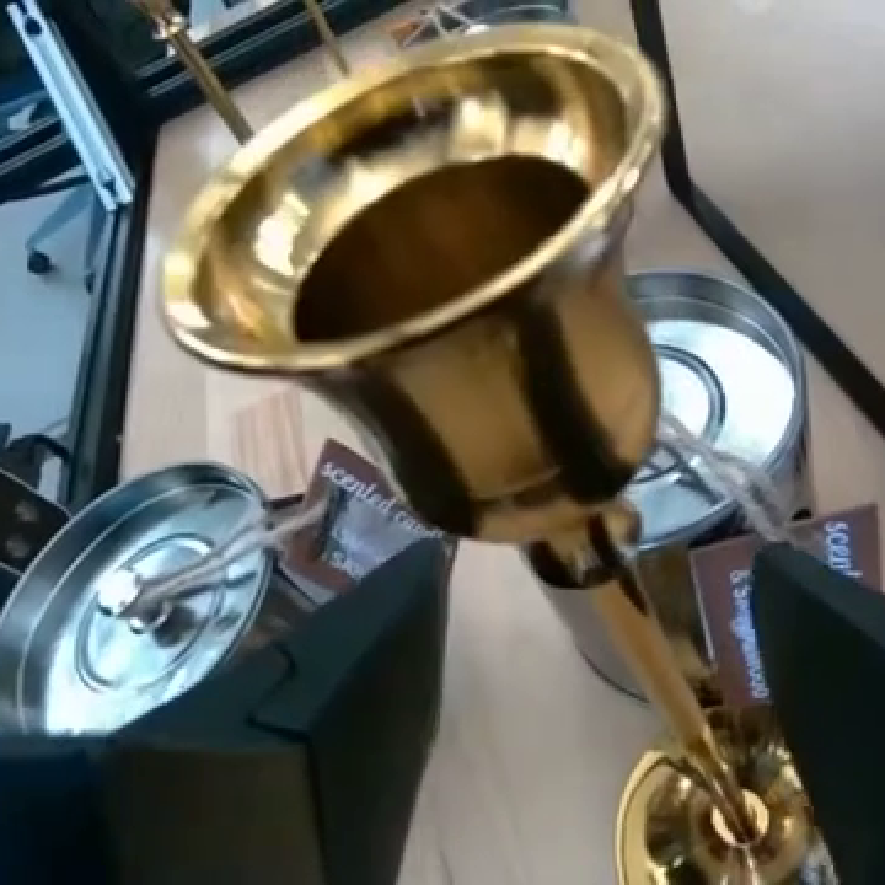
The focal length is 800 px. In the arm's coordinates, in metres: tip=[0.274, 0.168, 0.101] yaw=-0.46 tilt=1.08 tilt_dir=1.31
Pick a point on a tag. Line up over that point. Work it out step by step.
Tag: pixel (841, 539)
Going straight down, the gripper lands at: (737, 783)
Gap right in the image ≈ 0.033 m
Gap up in the image ≈ 0.025 m
Image right, in the arm's axes = (cos(yaw), sin(yaw)) = (cos(-0.46), sin(-0.46)) = (0.896, -0.444)
Image up, in the arm's axes = (-sin(yaw), cos(yaw)) = (0.444, 0.896)
Move = gap right * image right + gap up * image up = 0.033 * (0.896, -0.444) + 0.025 * (0.444, 0.896) = (0.041, 0.008) m
New position = tip + move = (0.274, 0.168) + (0.041, 0.008) = (0.315, 0.176) m
Distance to move = sqrt(0.041^2 + 0.008^2) = 0.042 m
Lined up before the move (within 0.02 m)? 0.042 >= 0.02, so no
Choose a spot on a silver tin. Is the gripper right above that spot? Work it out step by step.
Silver tin: pixel (731, 369)
Going straight down, the gripper lands at: (737, 783)
Gap right in the image ≈ 0.020 m
Gap up in the image ≈ 0.065 m
Image right, in the arm's axes = (cos(yaw), sin(yaw)) = (cos(-0.46), sin(-0.46)) = (0.896, -0.444)
Image up, in the arm's axes = (-sin(yaw), cos(yaw)) = (0.444, 0.896)
Move = gap right * image right + gap up * image up = 0.020 * (0.896, -0.444) + 0.065 * (0.444, 0.896) = (0.047, 0.049) m
New position = tip + move = (0.274, 0.168) + (0.047, 0.049) = (0.321, 0.217) m
Distance to move = sqrt(0.047^2 + 0.049^2) = 0.068 m
Lined up (within 0.02 m)? 0.068 >= 0.02, so no
